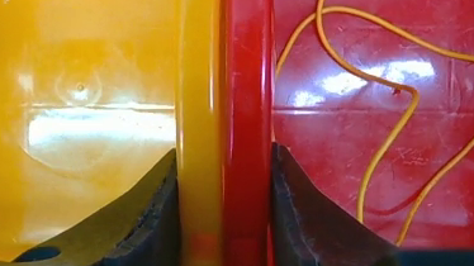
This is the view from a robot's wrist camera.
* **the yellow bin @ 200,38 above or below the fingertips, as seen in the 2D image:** above
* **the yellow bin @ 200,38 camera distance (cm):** 11.5
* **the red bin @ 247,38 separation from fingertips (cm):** 4.6
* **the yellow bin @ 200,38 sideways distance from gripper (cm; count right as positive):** -0.5
